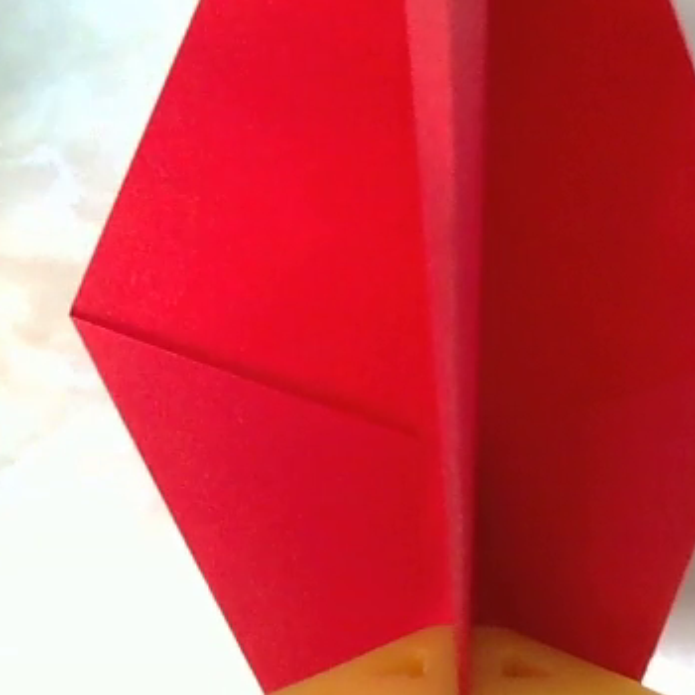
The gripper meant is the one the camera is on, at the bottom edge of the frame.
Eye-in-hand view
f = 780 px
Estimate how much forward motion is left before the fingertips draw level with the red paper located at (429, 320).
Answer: 0.021 meters
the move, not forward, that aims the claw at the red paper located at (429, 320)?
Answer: 0.005 meters to the left, 0.036 meters up
